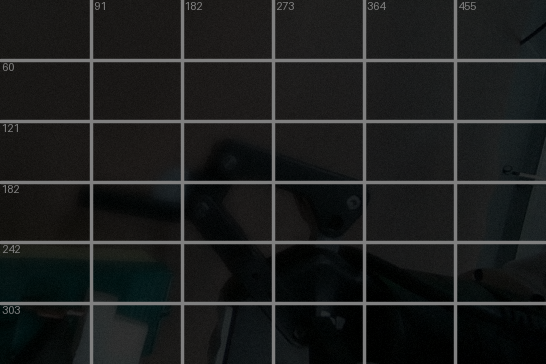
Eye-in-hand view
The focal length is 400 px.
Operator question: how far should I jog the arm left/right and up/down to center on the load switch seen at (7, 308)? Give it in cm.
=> Left by 5.1 centimeters; up by 2.7 centimeters.
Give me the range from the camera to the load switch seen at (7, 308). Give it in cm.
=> 11.7 centimeters.
